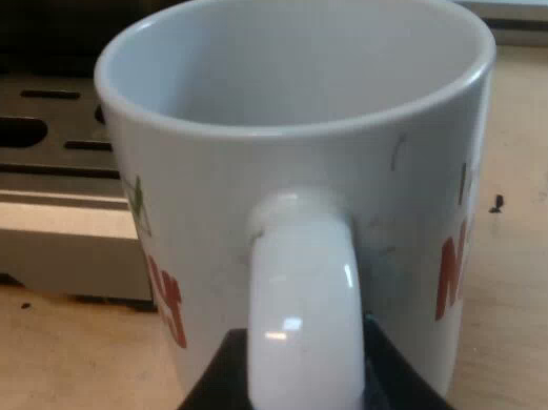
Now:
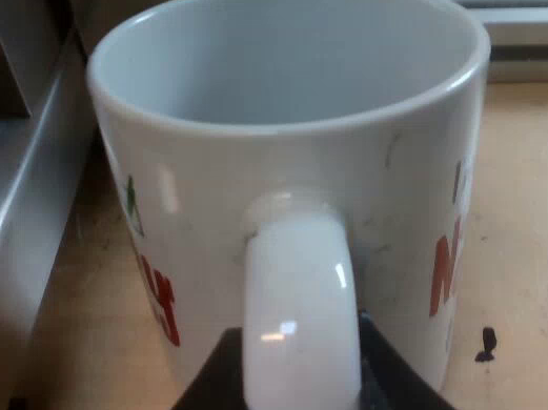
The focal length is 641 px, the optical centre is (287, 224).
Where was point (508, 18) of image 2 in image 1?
[540, 2]
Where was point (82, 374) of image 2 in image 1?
hidden
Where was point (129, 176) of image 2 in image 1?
moved
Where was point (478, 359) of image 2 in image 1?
[490, 211]
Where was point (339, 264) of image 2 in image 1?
moved
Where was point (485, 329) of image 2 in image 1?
[497, 196]
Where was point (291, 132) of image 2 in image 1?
moved
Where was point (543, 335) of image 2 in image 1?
[532, 201]
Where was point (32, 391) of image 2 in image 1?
hidden
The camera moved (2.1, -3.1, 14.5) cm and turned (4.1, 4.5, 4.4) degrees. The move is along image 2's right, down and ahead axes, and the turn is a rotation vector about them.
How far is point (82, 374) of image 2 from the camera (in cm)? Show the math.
Match in image 1: hidden, so can't triangulate
Depth ≈ 19.8 cm
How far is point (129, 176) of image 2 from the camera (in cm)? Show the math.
Match in image 1: it moved, so can't triangulate
Depth ≈ 12.6 cm
